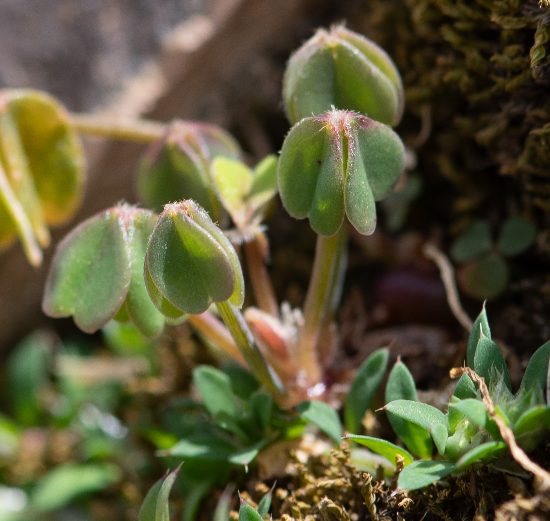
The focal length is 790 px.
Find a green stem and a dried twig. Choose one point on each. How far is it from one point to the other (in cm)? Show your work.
Green stem: at (321, 298), depth ≈ 4.9 cm
Dried twig: at (449, 283), depth ≈ 5.3 cm
Offset in the image plane ≈ 0.9 cm
Depth offset = 5.3 - 4.9 = 0.4 cm
Distance = sqrt(offset in the image plane^2 + depth offset^2) = sqrt(0.9^2 + 0.4^2) = 1.0 cm
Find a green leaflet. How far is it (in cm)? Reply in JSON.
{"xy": [104, 272], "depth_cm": 4.5}
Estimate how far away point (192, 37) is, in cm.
6.6
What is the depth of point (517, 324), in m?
0.05
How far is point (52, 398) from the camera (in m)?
0.07
